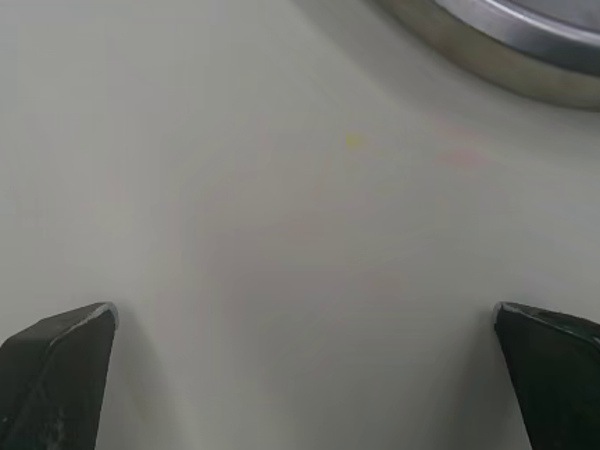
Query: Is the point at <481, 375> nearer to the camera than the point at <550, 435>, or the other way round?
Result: the point at <550, 435>
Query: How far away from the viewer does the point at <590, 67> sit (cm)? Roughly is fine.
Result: 10 cm
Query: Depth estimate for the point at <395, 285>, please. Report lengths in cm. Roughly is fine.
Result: 11 cm
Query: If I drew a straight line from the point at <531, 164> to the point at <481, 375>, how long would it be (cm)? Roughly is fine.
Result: 4 cm
